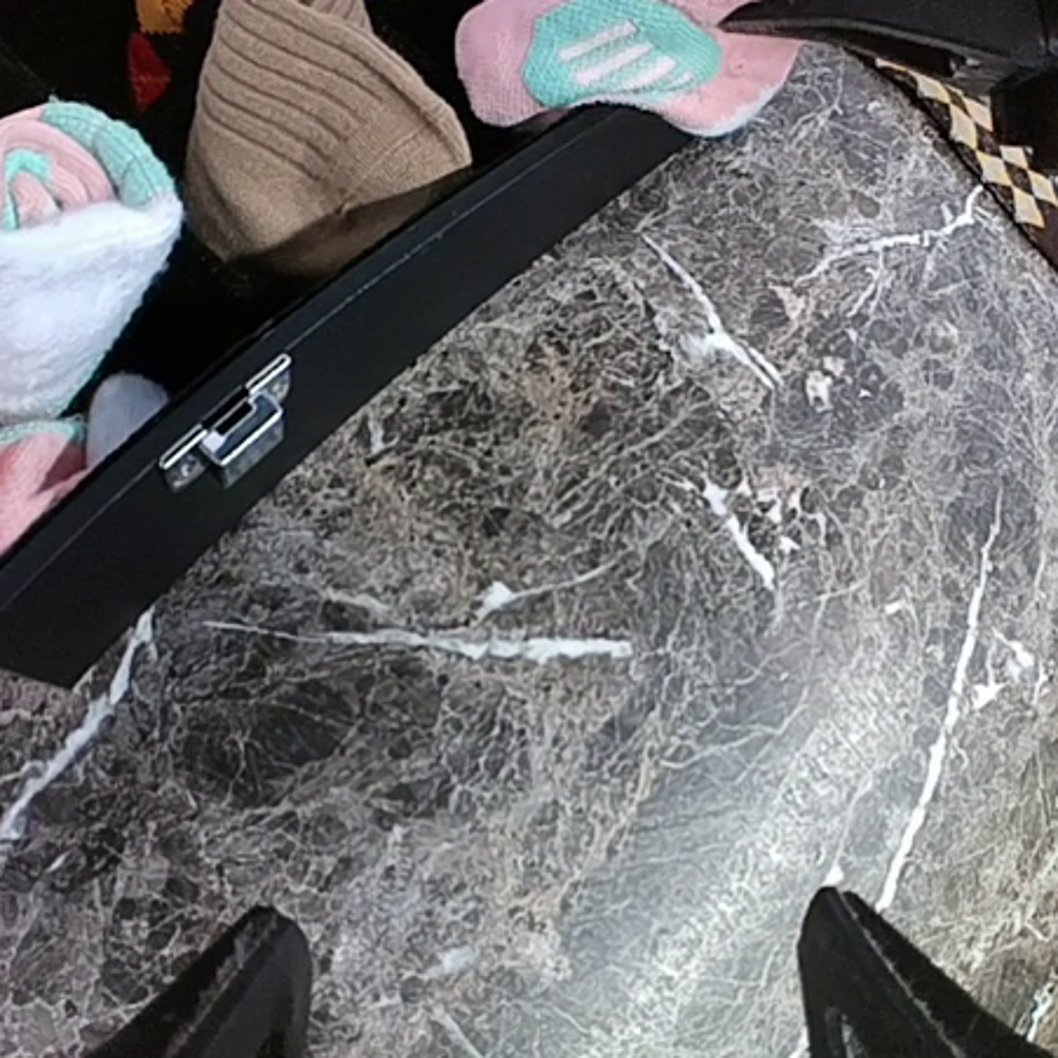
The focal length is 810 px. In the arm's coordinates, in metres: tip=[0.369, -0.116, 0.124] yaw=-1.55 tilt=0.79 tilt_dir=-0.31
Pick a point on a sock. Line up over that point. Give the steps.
Sock: at (613, 29)
Where the gripper would land: (418, 862)
Offset right in the image: about 0.020 m
Offset up in the image: about 0.181 m
Image right, in the arm's axes = (cos(yaw), sin(yaw)) = (cos(-1.55), sin(-1.55)) = (0.021, -1.000)
Image up, in the arm's axes = (-sin(yaw), cos(yaw)) = (1.000, 0.021)
Move = offset right * image right + offset up * image up = 0.020 * (0.021, -1.000) + 0.181 * (1.000, 0.021) = (0.181, -0.016) m
Target = tip + move = (0.369, -0.116) + (0.181, -0.016) = (0.550, -0.132) m
Length of the move = sqrt(0.181^2 + (-0.016)^2) = 0.182 m
Lined up before the move (within 0.02 m)? 0.182 >= 0.02, so no
